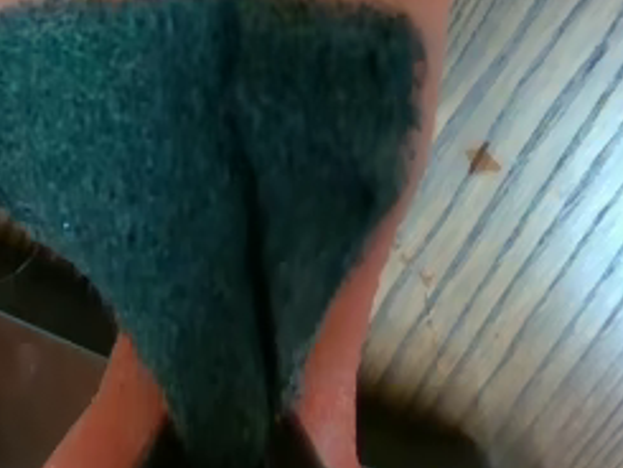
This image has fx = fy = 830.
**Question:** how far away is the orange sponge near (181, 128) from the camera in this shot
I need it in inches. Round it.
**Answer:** 3 inches.

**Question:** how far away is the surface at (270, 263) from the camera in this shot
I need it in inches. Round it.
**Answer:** 3 inches.

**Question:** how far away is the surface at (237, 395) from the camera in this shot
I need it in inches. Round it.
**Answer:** 3 inches.

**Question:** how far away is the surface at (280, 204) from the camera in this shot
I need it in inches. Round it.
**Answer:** 3 inches.

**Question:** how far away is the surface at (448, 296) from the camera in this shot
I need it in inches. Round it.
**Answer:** 11 inches.

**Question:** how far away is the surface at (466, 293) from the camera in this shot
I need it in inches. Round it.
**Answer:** 11 inches.

